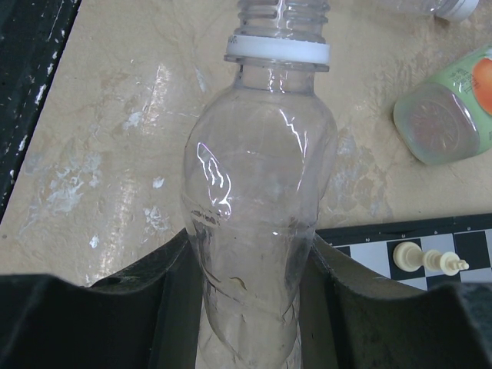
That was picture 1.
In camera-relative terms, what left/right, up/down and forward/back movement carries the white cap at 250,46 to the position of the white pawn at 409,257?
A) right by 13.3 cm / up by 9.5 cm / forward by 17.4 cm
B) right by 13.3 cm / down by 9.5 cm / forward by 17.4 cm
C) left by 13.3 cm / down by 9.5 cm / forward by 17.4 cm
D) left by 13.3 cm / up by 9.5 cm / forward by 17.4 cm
B) right by 13.3 cm / down by 9.5 cm / forward by 17.4 cm
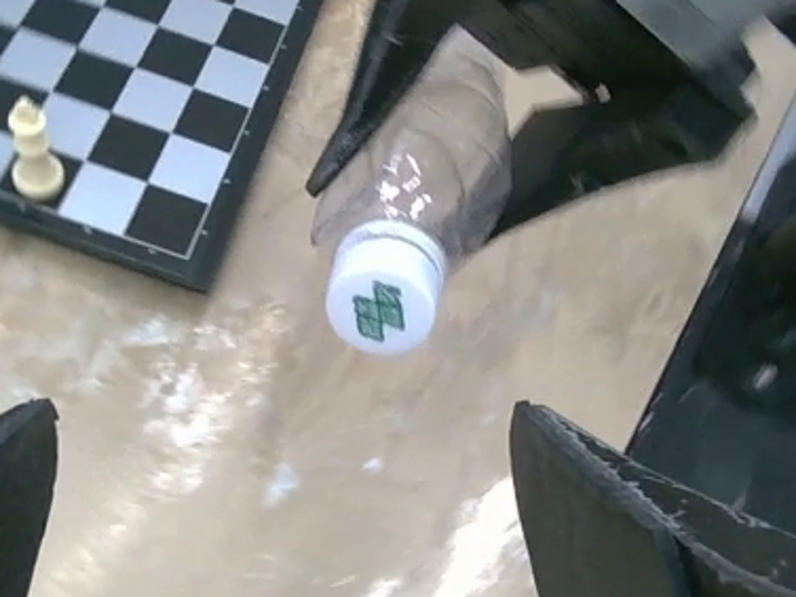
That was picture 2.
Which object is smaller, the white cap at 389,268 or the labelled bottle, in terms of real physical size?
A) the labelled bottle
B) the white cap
B) the white cap
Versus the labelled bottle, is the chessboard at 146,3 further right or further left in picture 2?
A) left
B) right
A) left
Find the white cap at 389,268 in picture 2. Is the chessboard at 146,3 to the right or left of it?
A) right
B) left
B) left
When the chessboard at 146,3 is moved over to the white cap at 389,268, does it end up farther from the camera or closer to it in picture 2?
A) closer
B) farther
A) closer
